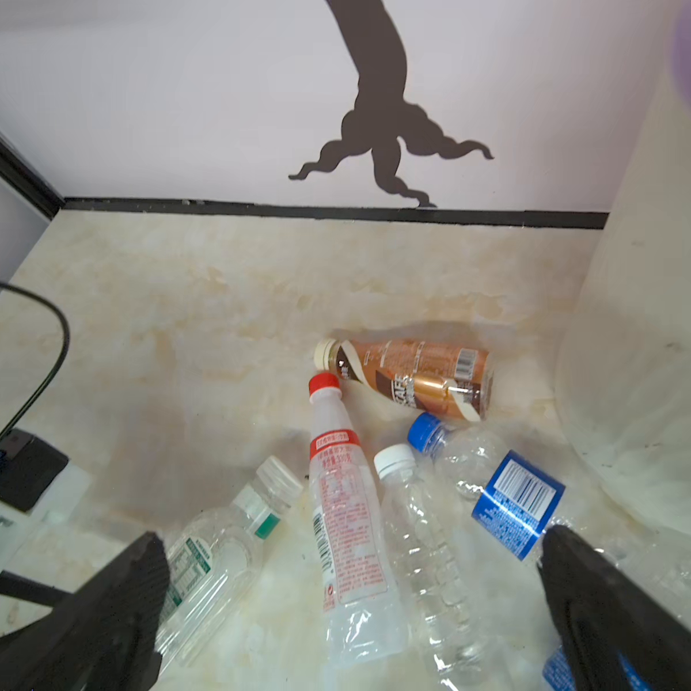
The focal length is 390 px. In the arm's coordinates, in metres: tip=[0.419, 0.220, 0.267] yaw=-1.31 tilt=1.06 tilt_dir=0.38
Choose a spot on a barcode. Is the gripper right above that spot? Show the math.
Barcode: at (527, 490)
Where the gripper would land: (417, 580)
Offset right in the picture ≈ 0.083 m
Offset up in the picture ≈ 0.046 m
Picture right, in the arm's axes = (cos(yaw), sin(yaw)) = (cos(-1.31), sin(-1.31)) = (0.258, -0.966)
Picture up, in the arm's axes = (-sin(yaw), cos(yaw)) = (0.966, 0.258)
Move = offset right · picture right + offset up · picture up = 0.083 · (0.258, -0.966) + 0.046 · (0.966, 0.258) = (0.066, -0.068) m
Target = tip + move = (0.419, 0.220) + (0.066, -0.068) = (0.485, 0.152) m
Length of the move = √(0.066² + (-0.068)²) = 0.095 m
Lined up (within 0.02 m)? 0.095 ≥ 0.02, so no
